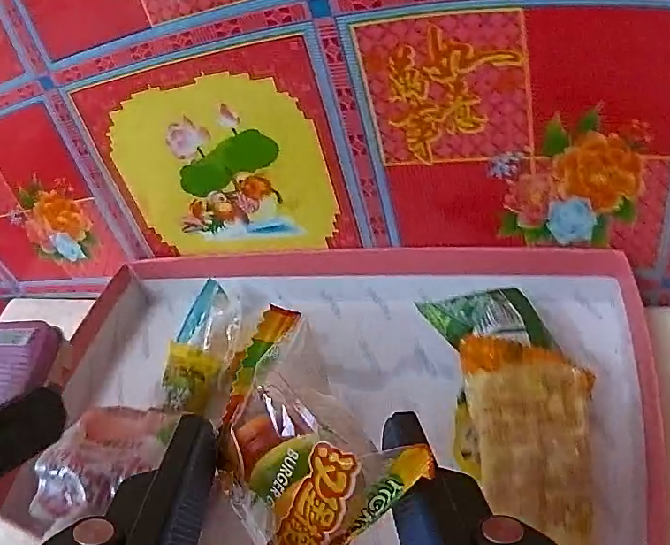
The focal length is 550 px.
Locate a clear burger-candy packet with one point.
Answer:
[301,482]

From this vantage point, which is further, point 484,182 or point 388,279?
point 388,279

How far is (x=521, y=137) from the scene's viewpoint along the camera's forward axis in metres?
0.208

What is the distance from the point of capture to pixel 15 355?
6.24 inches

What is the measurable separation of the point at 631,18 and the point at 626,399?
0.152m

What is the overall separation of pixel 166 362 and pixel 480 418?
15.7cm

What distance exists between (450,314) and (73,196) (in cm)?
21.9

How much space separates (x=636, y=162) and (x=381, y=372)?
0.488 feet

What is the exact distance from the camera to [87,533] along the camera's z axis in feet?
0.232

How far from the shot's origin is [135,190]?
27.8 cm

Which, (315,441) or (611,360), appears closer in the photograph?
(315,441)

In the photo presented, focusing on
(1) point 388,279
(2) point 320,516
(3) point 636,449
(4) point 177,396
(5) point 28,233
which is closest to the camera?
(2) point 320,516

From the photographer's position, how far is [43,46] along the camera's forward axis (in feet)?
0.724

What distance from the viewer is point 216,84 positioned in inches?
8.79

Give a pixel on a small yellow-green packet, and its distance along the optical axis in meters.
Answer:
(195, 349), 0.264 meters

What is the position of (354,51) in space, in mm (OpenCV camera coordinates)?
(9, -86, 200)

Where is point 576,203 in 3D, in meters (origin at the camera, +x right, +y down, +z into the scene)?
(0.107, -0.031, 0.222)

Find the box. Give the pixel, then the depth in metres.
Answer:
(646, 394), 0.183 metres

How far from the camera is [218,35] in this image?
0.205 metres

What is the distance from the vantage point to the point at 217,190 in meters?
0.266

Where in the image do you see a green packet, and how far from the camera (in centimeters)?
(487, 318), 21.0 centimeters

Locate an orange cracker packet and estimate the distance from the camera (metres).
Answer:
(536,447), 0.166 metres
